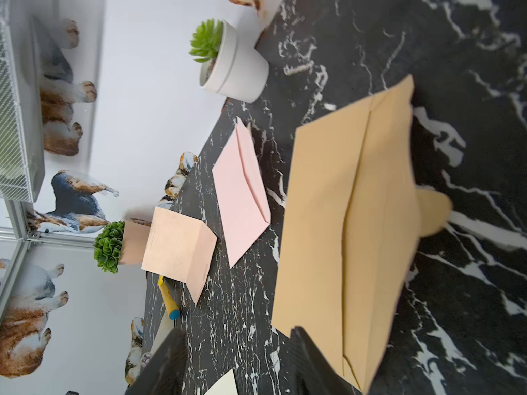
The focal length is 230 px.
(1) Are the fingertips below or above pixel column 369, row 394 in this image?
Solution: Above
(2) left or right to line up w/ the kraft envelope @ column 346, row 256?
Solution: Right
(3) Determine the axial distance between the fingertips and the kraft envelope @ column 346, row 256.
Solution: 3.8 inches
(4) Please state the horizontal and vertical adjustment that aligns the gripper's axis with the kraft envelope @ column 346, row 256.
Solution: Right: 3.6 inches, down: 1.4 inches
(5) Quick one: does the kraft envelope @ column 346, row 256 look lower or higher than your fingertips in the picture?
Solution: Higher
